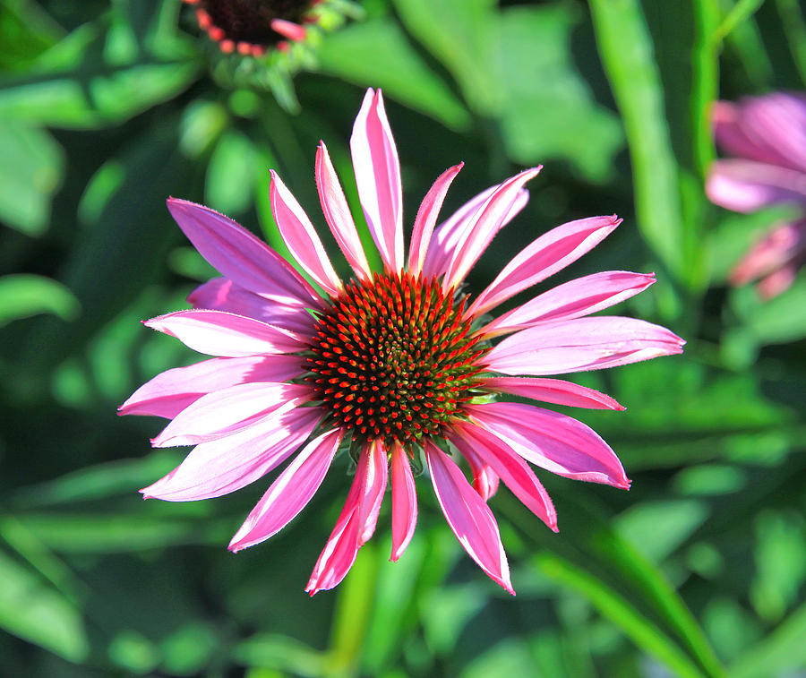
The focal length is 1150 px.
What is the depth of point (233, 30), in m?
0.220
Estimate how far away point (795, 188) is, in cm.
27.5
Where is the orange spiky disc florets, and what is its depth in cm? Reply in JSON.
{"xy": [394, 359], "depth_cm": 21.4}
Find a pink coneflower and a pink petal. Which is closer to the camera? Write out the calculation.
Pink coneflower: pixel (390, 363), depth ≈ 21.4 cm
Pink petal: pixel (581, 346), depth ≈ 18.9 cm
Depths: 18.9 < 21.4
Answer: pink petal
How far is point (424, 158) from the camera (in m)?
0.267
